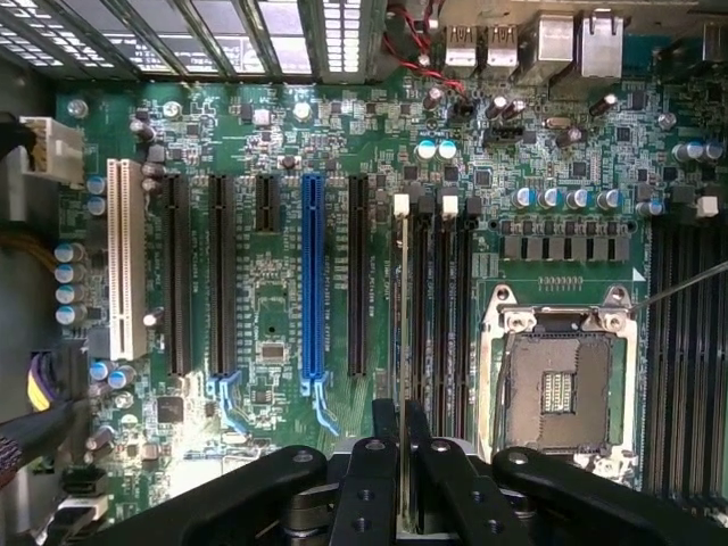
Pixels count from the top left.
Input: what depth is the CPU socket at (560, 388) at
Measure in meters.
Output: 0.212 m
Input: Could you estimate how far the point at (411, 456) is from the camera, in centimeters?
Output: 11.5 cm
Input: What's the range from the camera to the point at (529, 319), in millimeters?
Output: 208 mm
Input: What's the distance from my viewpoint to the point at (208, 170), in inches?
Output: 8.0 in
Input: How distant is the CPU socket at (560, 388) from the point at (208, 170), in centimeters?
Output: 19.3 cm
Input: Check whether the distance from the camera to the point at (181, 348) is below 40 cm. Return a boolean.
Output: True
